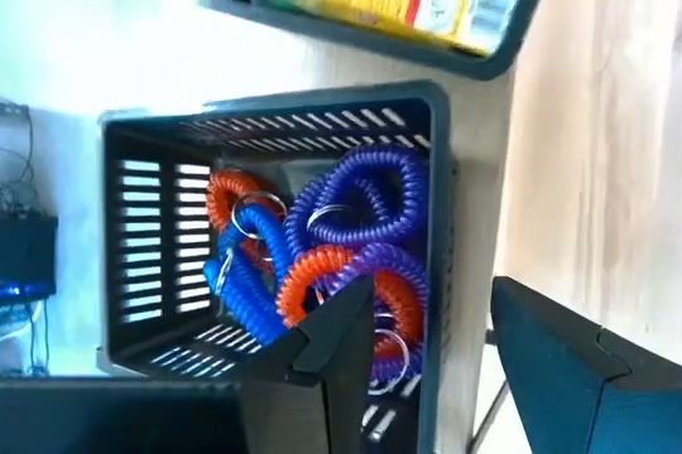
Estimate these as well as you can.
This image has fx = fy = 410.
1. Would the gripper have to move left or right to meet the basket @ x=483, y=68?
Right.
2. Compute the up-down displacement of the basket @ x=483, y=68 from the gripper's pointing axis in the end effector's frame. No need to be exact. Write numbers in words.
Up: six centimetres.
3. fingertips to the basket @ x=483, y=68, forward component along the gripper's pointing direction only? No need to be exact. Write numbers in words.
Six centimetres.
